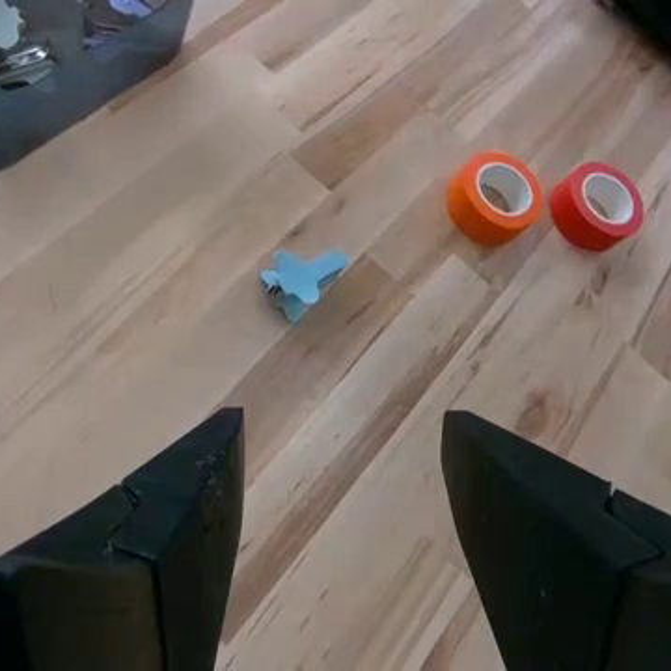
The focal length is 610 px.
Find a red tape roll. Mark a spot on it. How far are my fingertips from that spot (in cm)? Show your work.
Where the fingertips would meet: at (345, 446), depth: about 11.0 cm
Red tape roll: at (597, 211), depth: about 43.7 cm
Forward = object depth - fingertip depth = 43.7 - 11.0 = 32.7 cm
Right of the fingertips: about 21.4 cm
Down from the fingertips: about -11.3 cm
Total distance = sqrt(forward^2 + right^2 + down^2) = sqrt(32.7^2 + 21.4^2 + (-11.3)^2) = 40.7 cm
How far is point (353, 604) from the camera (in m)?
0.33
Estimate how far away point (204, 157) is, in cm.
39.6
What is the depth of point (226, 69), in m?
0.42
